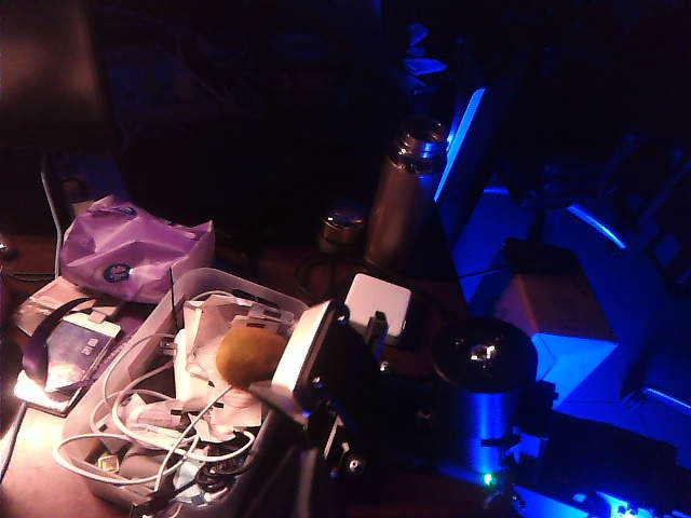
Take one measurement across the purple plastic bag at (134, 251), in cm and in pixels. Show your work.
True size: about 14.0 cm
Edge pixels: (66, 234), (196, 268)
Apparent size = sqrt((196 - 66)^2 + (268 - 234)^2) = 134 px
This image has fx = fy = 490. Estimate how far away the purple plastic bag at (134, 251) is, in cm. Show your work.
Distance = focal length * true size / apparent size = 490 * 14.0 / 134 = 51.2 cm
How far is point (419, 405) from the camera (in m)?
0.348
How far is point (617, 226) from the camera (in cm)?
200.4
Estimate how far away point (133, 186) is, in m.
0.708
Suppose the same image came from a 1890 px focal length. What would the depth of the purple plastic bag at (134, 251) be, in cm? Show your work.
Distance = focal length * true size / apparent size = 1890 * 14.0 / 134 = 197.5 cm
